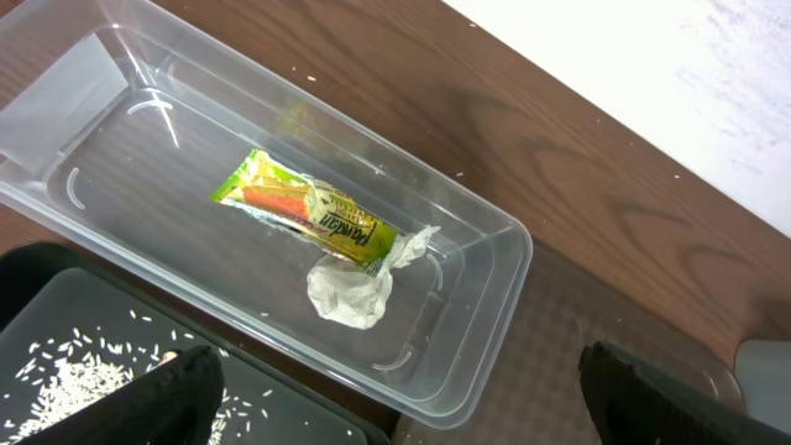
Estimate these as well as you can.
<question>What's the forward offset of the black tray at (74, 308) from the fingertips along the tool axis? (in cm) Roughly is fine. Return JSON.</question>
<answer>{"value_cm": 14}</answer>
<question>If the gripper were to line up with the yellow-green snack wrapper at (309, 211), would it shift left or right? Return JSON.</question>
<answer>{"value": "left"}</answer>
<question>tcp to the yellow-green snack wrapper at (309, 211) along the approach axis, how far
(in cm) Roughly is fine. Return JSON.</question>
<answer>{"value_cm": 20}</answer>
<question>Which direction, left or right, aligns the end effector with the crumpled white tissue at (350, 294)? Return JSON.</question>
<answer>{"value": "left"}</answer>
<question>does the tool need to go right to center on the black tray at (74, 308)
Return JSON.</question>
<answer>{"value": false}</answer>
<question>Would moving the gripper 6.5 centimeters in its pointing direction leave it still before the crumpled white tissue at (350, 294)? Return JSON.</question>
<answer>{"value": true}</answer>
